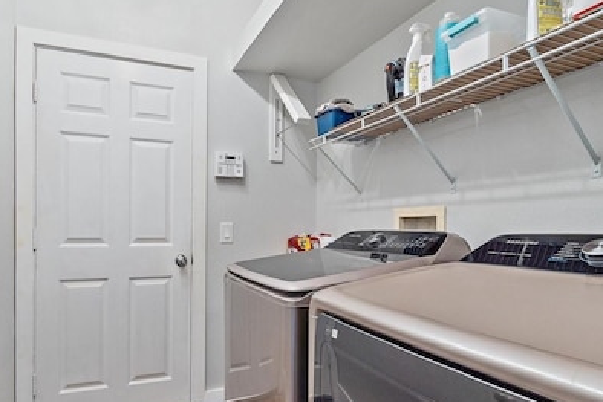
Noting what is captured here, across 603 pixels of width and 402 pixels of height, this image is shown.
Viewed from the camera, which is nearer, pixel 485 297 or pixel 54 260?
pixel 485 297

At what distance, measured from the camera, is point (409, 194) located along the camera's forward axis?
1835 mm

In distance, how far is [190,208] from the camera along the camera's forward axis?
2254 millimetres

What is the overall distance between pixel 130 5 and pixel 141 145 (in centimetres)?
80

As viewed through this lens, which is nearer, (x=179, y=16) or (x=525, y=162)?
(x=525, y=162)

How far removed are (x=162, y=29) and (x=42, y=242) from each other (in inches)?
54.9

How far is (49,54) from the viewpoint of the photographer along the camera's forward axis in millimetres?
1975

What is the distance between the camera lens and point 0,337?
1.57 metres

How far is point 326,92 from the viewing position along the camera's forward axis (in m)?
2.62

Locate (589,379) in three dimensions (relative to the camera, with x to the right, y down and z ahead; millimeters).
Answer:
(303, 193, 427)

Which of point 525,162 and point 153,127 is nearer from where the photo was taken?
point 525,162

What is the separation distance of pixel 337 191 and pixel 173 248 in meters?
1.05

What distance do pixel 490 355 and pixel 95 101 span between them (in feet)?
7.26

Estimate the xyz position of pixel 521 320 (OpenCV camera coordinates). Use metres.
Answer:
(0.34, 0.19, 0.63)

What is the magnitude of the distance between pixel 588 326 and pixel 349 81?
1.99 m

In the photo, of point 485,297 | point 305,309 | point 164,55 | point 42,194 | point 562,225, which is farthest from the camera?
point 164,55

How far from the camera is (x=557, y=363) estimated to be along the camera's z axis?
0.46 metres

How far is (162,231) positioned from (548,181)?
183 centimetres

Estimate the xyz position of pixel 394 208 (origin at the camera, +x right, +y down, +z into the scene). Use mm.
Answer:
(431, 47, 1915)

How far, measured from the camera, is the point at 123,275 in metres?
2.05

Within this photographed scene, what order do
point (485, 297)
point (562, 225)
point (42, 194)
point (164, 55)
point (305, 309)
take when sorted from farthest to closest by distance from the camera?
1. point (164, 55)
2. point (42, 194)
3. point (562, 225)
4. point (305, 309)
5. point (485, 297)

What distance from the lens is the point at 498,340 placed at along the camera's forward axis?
540 mm

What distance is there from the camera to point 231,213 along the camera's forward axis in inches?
93.6
